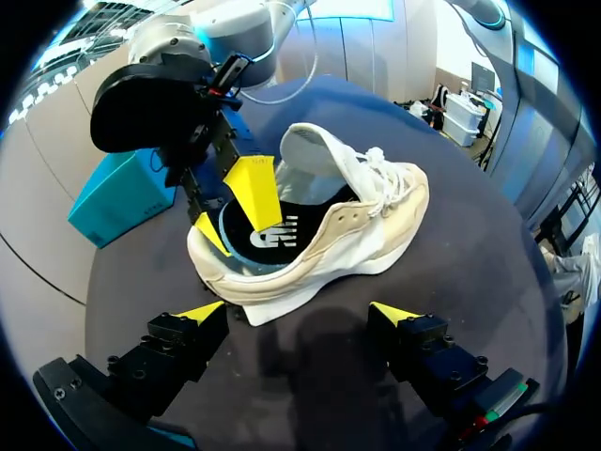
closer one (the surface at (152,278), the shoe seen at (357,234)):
the shoe seen at (357,234)
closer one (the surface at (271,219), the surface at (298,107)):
the surface at (271,219)
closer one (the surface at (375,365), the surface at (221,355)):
the surface at (375,365)
